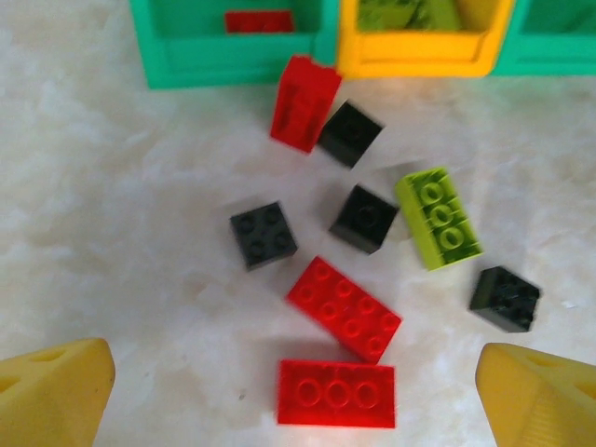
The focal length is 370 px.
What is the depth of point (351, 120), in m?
0.25
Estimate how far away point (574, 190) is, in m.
0.29
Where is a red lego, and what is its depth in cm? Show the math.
Position in the image: (321, 393)
Endpoints: (279, 391), (395, 396)
Size in pixels = sqrt((395 - 279)^2 + (396 - 391)^2) = 116 px
True size ≈ 6.4 cm
Distance = focal length * true size / size in pixels = 370 * 6.4 / 116 = 20.4 cm
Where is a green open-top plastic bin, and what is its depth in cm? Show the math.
Position in the image: (189, 50)
Endpoints: (139, 44), (336, 44)
Size in pixels = 336 - 139 = 197 px
True size ≈ 11.9 cm
Distance = focal length * true size / size in pixels = 370 * 11.9 / 197 = 22.4 cm
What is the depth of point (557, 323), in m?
0.25
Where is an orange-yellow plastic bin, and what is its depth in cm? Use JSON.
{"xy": [467, 51], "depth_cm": 25.7}
